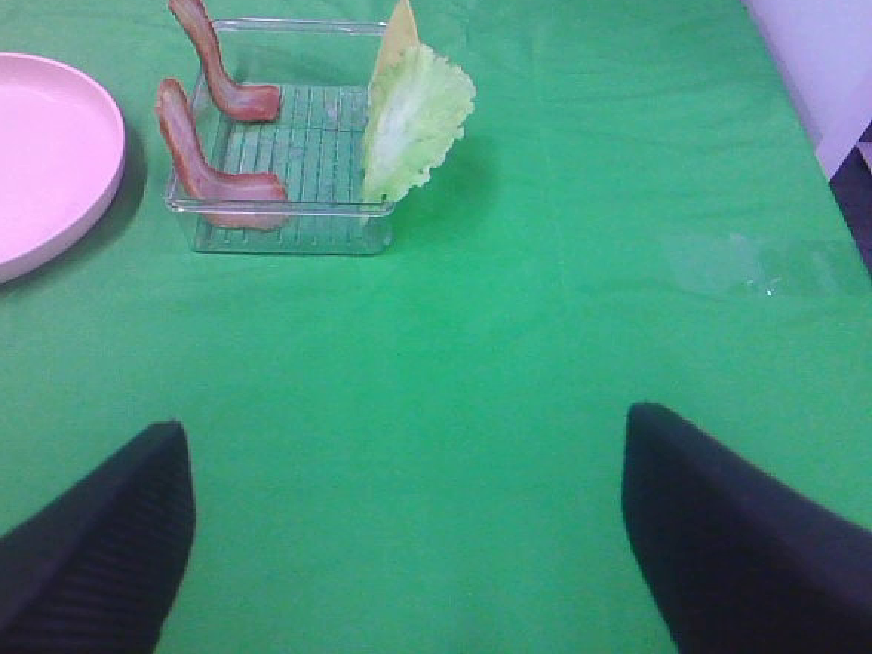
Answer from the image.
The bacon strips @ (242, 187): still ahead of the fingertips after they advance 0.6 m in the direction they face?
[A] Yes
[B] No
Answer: B
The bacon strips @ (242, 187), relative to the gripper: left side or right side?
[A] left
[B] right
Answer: A
